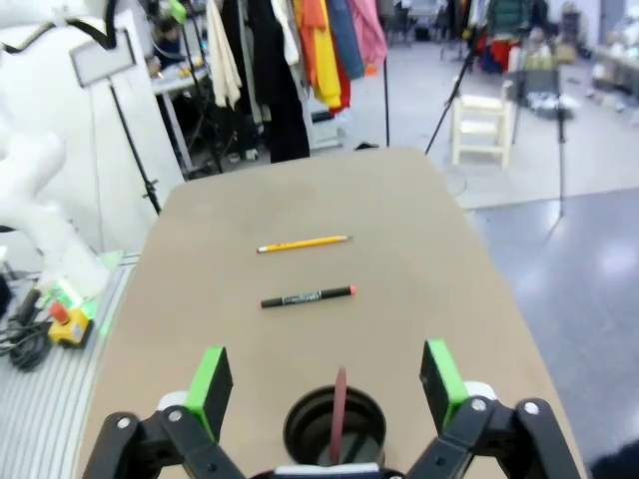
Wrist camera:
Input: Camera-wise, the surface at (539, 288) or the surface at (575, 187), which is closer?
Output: the surface at (539, 288)
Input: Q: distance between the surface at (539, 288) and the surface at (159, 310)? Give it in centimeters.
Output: 168 cm
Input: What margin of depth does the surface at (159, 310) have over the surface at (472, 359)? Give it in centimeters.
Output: 13 cm
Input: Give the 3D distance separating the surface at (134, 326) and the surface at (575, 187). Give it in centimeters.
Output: 269 cm
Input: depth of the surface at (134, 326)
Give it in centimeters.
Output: 50 cm
